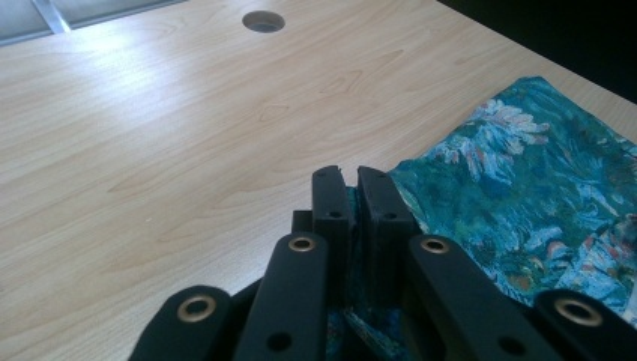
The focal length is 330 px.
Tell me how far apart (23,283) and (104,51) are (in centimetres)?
22.8

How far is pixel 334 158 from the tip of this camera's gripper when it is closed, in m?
0.152

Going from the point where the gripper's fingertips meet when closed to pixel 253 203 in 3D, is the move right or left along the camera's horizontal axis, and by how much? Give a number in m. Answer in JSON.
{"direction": "left", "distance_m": 0.055}

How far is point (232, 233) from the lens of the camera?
0.213m

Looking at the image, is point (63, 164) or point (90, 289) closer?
point (90, 289)

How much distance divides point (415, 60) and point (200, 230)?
29.1cm

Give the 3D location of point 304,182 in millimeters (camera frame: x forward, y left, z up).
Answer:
(245, 9, -2)

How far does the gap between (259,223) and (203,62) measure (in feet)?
0.621

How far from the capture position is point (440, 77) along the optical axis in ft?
1.143

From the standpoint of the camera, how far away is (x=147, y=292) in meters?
0.186

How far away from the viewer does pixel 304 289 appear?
2.34 inches

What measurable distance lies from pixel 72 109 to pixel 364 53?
28.2 cm

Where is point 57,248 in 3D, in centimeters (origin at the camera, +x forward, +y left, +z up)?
(19.5, 15.7, -4.2)

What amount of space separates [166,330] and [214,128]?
0.764ft

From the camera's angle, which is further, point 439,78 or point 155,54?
point 439,78

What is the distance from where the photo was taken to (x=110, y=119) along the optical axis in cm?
26.1

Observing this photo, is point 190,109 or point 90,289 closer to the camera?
point 90,289

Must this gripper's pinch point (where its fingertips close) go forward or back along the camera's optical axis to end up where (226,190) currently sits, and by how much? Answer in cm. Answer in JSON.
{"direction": "forward", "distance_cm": 12.1}

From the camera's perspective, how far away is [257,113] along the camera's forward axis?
11.17 inches

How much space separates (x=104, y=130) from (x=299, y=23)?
24.4cm

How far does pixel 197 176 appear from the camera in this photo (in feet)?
0.779

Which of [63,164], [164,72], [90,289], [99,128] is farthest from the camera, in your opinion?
[164,72]

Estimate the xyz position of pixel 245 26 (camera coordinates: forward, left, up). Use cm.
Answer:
(36.8, 8.1, 17.4)

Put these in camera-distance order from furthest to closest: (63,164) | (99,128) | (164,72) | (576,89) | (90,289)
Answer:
(576,89), (164,72), (99,128), (63,164), (90,289)

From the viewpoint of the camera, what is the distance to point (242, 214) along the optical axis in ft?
0.731

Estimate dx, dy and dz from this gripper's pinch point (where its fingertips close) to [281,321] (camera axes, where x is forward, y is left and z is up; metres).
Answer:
(-0.060, 0.016, -0.016)

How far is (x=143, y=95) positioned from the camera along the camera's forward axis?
0.282 m
